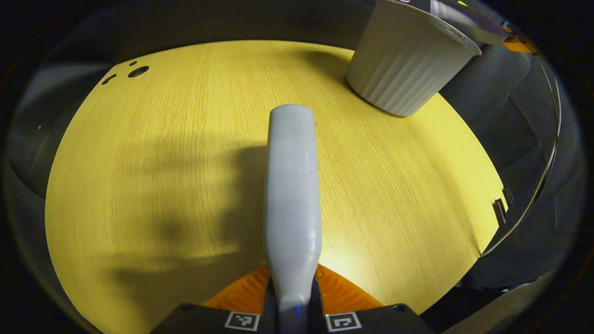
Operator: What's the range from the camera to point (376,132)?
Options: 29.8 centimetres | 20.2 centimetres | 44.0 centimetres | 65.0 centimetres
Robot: 29.8 centimetres
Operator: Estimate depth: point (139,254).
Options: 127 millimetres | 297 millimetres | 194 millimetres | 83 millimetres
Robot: 127 millimetres
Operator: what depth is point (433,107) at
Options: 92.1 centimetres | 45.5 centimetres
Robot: 45.5 centimetres
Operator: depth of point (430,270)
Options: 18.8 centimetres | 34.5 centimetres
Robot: 18.8 centimetres
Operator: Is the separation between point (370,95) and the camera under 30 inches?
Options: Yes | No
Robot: Yes
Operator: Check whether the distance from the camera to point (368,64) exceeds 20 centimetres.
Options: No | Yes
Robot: Yes
